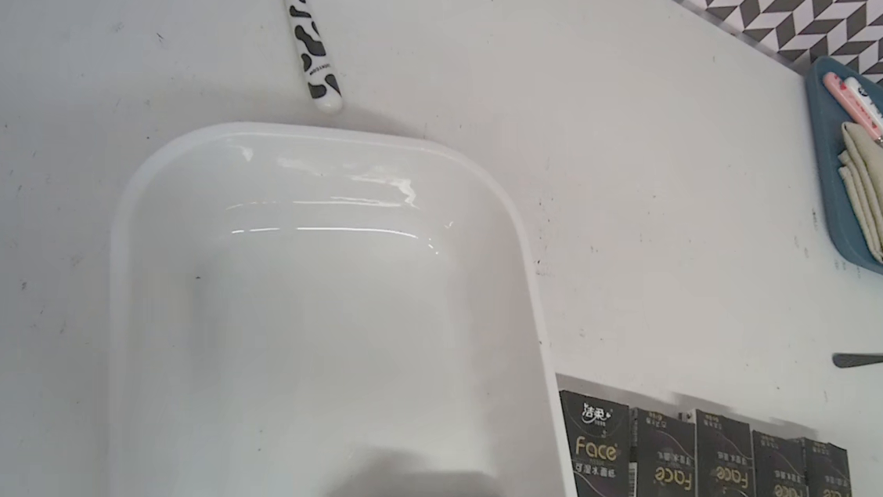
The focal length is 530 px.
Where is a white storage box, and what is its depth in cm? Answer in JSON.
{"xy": [528, 317], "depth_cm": 25.1}
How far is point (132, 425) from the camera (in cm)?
17.6
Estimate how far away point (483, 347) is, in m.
0.284
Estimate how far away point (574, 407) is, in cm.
29.9
